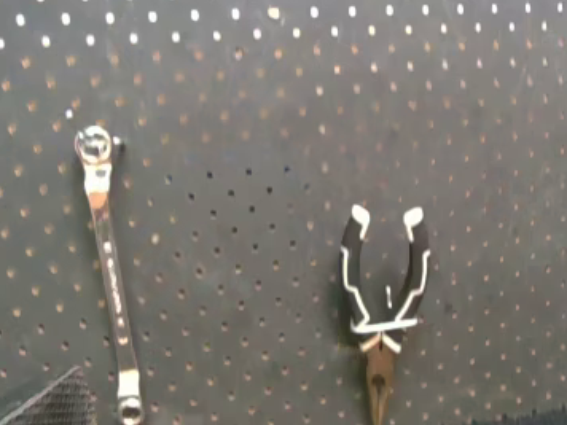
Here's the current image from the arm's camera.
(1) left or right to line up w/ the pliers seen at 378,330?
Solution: right
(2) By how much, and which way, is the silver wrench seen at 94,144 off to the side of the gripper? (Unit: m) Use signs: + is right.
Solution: -0.154
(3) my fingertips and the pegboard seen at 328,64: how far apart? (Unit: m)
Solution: 0.281
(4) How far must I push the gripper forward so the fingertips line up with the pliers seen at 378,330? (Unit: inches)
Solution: 7.7
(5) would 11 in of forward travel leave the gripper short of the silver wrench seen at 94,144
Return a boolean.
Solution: false
